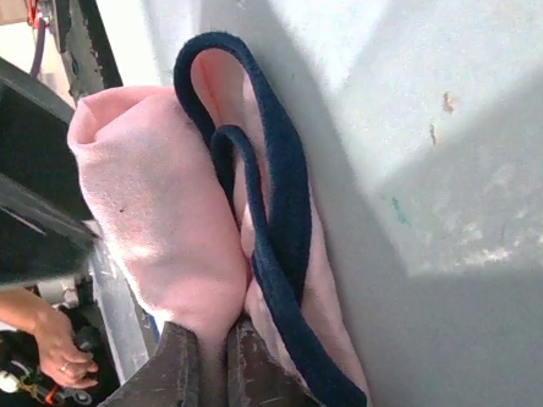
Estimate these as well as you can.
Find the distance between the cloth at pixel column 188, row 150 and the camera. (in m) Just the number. 0.123
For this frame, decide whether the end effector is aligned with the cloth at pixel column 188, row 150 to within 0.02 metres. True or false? False.
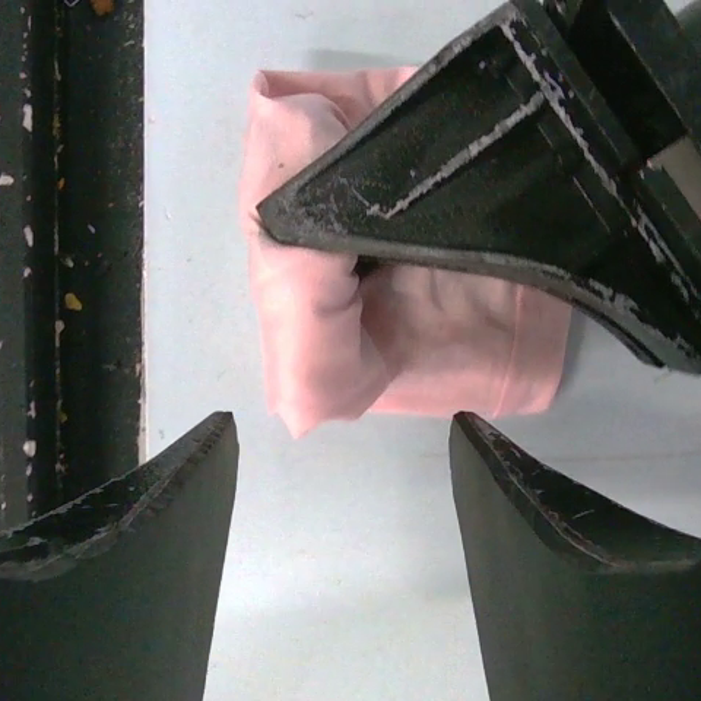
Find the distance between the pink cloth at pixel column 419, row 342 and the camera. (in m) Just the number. 0.208
